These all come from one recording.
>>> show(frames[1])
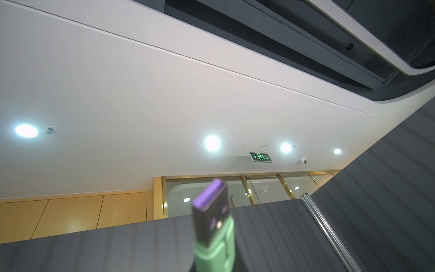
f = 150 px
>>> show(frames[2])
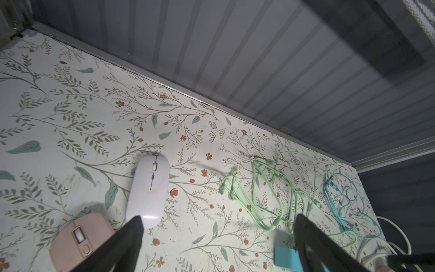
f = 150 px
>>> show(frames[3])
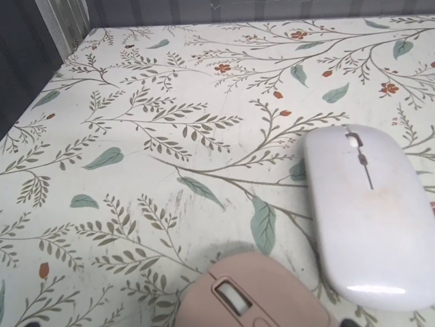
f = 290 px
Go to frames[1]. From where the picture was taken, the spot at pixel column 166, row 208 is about 1.84m away.
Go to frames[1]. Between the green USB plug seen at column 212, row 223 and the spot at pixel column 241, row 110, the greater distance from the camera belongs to the spot at pixel column 241, row 110.
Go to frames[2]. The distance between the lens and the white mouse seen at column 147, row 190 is 0.25m.
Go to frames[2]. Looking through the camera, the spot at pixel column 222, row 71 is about 0.40m away.
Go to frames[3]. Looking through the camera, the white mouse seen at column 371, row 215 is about 0.16m away.
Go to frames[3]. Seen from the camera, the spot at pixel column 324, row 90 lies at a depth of 0.26m.
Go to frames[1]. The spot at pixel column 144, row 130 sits 1.51m from the camera.
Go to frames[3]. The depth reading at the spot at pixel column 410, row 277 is 0.14m.
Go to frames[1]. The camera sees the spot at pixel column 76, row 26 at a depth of 0.91m.
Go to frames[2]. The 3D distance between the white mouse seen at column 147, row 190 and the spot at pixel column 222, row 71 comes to 0.31m.
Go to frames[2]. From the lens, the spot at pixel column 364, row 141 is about 0.59m away.
